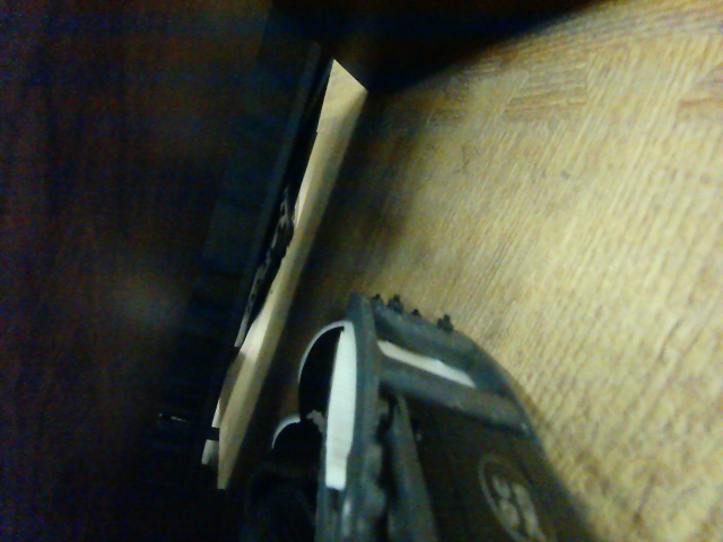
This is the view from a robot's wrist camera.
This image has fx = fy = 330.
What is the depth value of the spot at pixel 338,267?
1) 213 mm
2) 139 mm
1)
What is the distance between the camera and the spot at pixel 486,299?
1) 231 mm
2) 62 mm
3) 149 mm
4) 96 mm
4)
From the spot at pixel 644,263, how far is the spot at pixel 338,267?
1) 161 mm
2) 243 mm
1)
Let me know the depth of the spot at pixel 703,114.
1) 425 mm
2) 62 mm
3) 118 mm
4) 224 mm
2)
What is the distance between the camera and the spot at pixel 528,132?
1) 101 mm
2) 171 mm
1)
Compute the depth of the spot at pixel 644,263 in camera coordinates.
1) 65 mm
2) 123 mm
1)
